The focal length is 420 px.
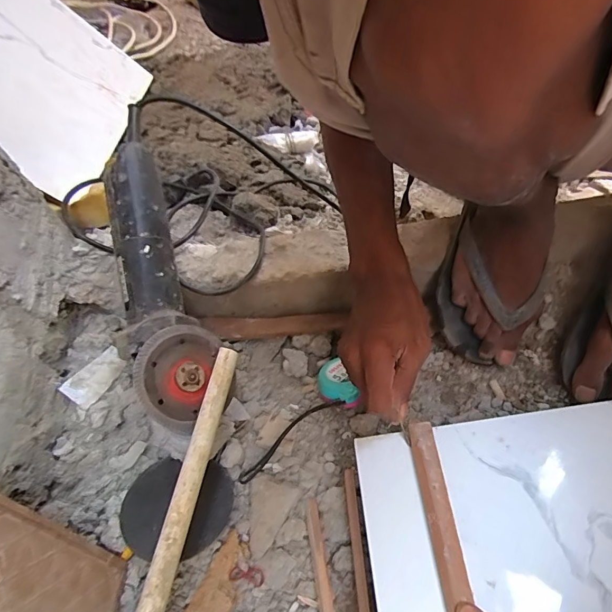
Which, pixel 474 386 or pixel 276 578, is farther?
pixel 474 386

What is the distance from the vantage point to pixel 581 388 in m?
0.421

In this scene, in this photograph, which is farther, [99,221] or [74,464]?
[99,221]

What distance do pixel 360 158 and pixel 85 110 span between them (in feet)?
1.892

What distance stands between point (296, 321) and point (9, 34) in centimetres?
62.8

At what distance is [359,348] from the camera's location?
34.9 centimetres

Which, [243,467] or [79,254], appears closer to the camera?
[243,467]

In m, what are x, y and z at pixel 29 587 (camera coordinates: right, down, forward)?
(-0.191, 0.199, 0.305)

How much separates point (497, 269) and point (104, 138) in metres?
0.658

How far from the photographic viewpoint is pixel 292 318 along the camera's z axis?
52.9 cm

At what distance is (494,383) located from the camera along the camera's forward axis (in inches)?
18.60

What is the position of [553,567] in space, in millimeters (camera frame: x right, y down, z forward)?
(189, 201, 284)

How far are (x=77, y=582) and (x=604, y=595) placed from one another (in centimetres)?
40.2

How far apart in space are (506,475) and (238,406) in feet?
0.958

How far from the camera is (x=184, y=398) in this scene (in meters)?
0.422

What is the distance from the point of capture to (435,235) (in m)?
0.511

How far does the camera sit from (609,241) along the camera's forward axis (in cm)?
48.8

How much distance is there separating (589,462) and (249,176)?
0.602 metres

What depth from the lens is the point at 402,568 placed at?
0.998ft

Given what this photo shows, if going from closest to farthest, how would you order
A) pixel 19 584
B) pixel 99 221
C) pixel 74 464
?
pixel 19 584 → pixel 74 464 → pixel 99 221

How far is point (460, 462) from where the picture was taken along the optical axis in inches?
13.62

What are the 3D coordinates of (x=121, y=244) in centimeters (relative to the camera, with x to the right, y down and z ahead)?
(-18.1, -5.8, 45.9)

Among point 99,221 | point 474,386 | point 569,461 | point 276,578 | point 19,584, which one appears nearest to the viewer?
point 19,584
